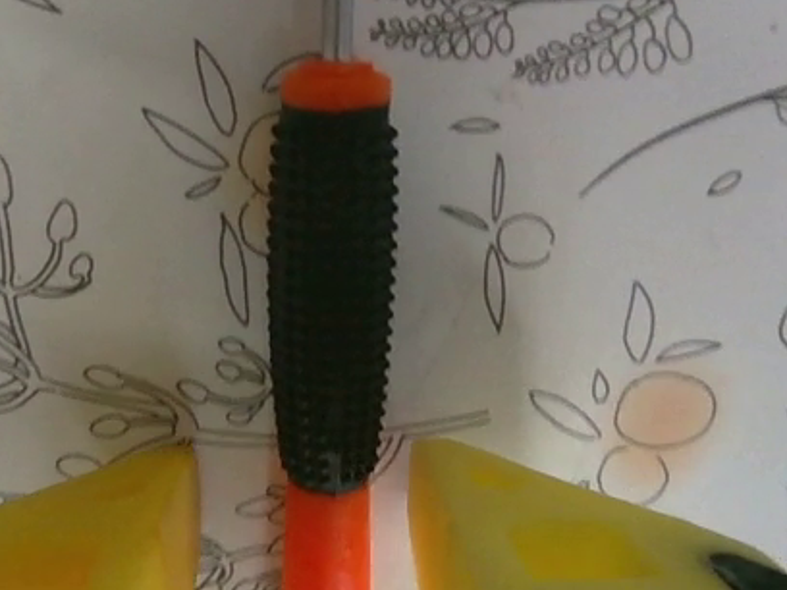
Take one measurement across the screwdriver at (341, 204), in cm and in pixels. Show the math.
Real size ≈ 1.3 cm
Edges: (269, 204), (396, 204)
Size in the image = 396 − 269 = 127 px
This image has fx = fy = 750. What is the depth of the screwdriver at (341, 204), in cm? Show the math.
Depth = focal length × real size ÷ size in the image = 750 × 1.3 ÷ 127 = 7.7 cm
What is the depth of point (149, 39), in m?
0.080
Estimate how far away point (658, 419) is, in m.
0.094
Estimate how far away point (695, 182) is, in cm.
8.6
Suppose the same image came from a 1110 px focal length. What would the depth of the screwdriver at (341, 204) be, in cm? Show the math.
Depth = focal length × real size ÷ size in the image = 1110 × 1.3 ÷ 127 = 11.4 cm
